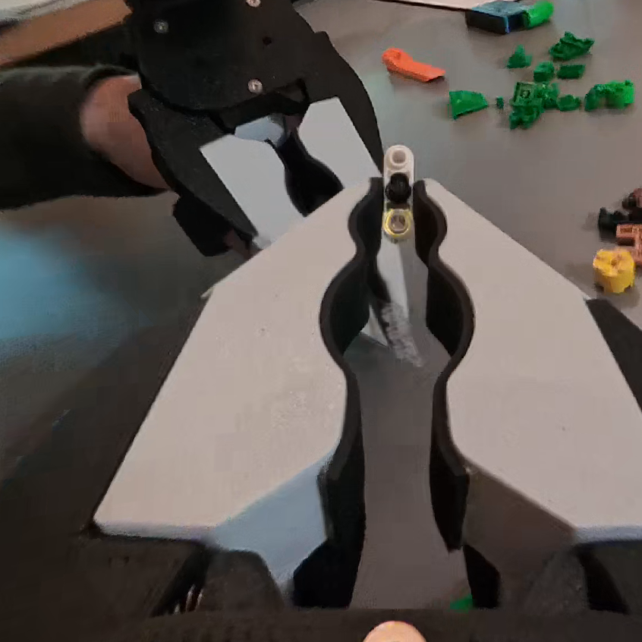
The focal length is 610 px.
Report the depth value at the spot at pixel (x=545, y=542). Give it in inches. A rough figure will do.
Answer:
3 inches
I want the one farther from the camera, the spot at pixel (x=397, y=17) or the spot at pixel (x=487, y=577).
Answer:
the spot at pixel (x=397, y=17)
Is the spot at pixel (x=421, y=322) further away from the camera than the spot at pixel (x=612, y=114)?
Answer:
no
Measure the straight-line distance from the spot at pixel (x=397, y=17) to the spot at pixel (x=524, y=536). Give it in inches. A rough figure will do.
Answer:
24 inches
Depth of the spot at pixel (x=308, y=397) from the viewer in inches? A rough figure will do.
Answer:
3 inches
